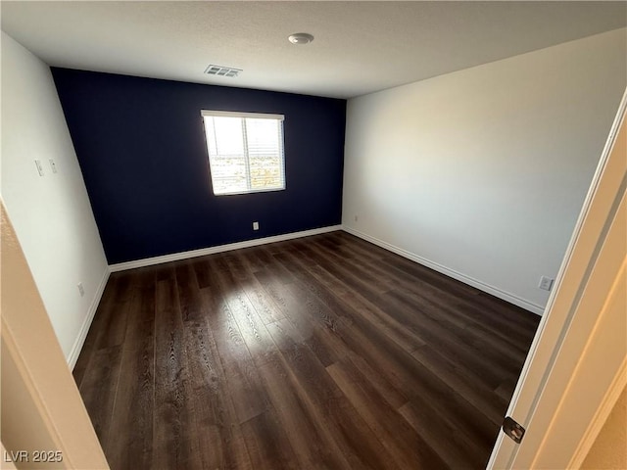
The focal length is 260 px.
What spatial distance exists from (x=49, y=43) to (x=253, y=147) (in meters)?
2.15

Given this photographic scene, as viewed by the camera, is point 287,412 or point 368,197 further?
point 368,197

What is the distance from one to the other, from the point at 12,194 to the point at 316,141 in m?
3.55

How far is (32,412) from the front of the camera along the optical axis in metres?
0.42

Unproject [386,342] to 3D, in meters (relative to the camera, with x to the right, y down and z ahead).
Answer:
(0.59, 0.87, 2.09)

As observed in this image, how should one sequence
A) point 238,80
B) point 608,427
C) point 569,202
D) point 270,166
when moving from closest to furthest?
point 608,427 < point 569,202 < point 238,80 < point 270,166

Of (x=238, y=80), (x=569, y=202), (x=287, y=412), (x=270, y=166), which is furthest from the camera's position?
(x=270, y=166)

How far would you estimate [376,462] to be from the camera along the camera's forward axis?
1.29 metres

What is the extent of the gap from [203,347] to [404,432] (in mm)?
1518

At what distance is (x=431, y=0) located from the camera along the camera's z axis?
1.41 meters

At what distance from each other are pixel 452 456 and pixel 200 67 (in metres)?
3.58

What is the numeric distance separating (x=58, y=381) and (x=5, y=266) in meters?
0.24

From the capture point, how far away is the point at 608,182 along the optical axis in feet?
1.37

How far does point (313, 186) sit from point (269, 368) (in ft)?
10.5

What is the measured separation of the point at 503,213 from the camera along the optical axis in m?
2.59

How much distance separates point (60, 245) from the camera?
6.59 ft

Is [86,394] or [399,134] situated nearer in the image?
[86,394]

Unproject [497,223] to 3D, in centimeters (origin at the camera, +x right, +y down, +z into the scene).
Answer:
(189, -12, 265)

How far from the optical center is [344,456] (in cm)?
131

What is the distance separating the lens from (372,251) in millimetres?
3953

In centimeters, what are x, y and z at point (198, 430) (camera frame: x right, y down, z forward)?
(-64, 109, 143)

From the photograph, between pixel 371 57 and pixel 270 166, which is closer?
pixel 371 57

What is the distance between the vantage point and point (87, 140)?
2.82 metres
